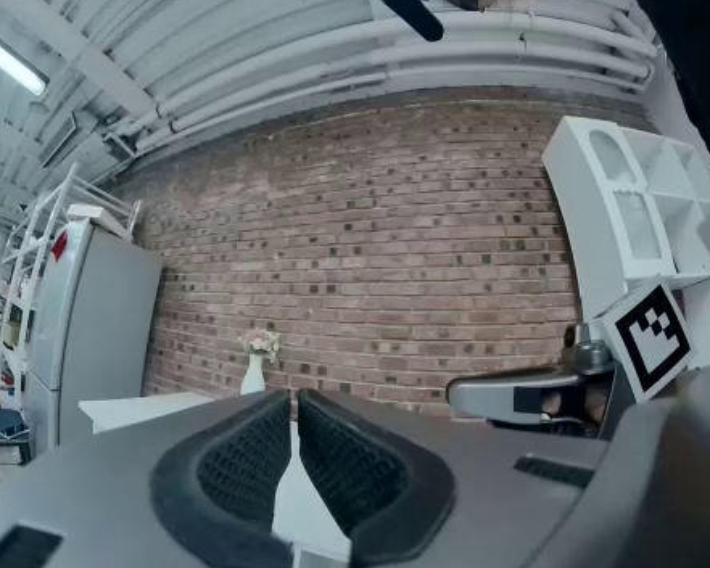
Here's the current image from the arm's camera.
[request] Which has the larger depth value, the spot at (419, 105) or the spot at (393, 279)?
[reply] spot at (419, 105)
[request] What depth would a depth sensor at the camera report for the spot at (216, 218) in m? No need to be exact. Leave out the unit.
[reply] 1.3
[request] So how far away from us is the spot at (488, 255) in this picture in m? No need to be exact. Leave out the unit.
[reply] 1.1
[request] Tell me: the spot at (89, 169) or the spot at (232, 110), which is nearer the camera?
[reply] spot at (232, 110)
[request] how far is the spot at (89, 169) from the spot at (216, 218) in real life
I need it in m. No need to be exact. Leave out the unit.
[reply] 2.3
